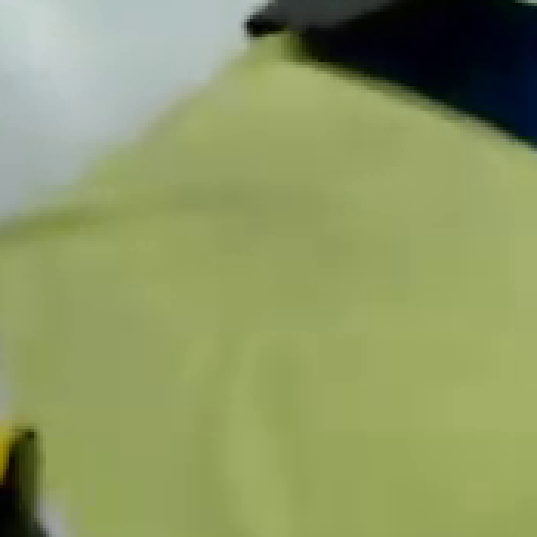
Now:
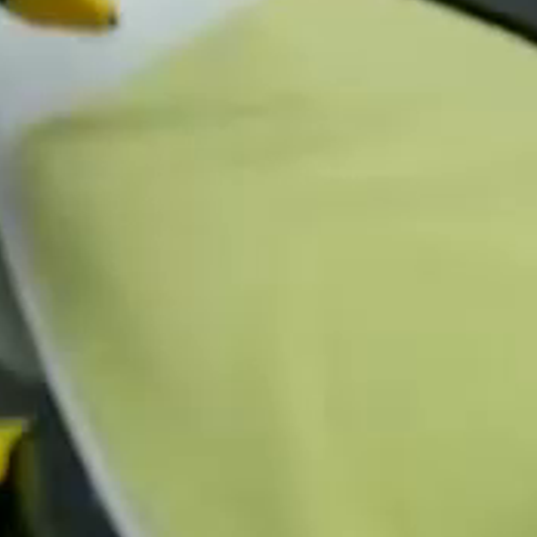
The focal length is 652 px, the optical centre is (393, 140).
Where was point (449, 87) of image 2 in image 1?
[375, 168]
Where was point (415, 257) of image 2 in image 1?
[351, 338]
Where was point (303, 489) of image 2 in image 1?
out of view
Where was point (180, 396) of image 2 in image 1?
[145, 484]
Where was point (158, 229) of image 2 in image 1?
[111, 326]
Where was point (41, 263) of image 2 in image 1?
[5, 363]
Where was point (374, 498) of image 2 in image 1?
out of view
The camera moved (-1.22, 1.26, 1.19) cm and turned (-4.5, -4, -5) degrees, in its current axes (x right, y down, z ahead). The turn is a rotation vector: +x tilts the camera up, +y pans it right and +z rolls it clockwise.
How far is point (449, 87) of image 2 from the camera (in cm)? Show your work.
In image 1: (375, 168)
Lens distortion: small
Corrected for the turn = (375, 168) rotated by (4.5, 4, 5) degrees = (420, 117)
Disparity in y = 117 - 87 = 30 px
Pixels from centre = 117 - 140 = -23 px
Depth = (focal length * move down - pixels from centre * move ahead) / disparity = (652 * 1.26 - (-23) * 1.19) / 30 = (821.52 - (-27.37)) / 30 = 848.89 / 30 = 28.3 cm
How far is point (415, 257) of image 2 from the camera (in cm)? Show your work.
In image 1: (351, 338)
Lens distortion: too large to triangulate
Estimated depth: about 22.6 cm
